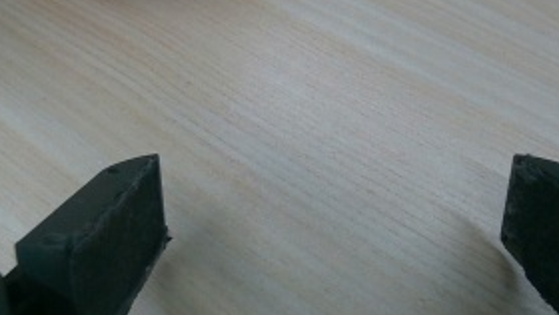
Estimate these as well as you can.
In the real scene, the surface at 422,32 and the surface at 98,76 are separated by 10.2 cm, point to point.
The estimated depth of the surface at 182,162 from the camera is 11.8 cm.
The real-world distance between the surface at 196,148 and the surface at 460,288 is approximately 7.5 cm.
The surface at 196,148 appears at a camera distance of 12.0 cm.
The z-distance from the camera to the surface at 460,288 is 9.9 cm.
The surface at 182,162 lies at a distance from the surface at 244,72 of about 3.4 cm.
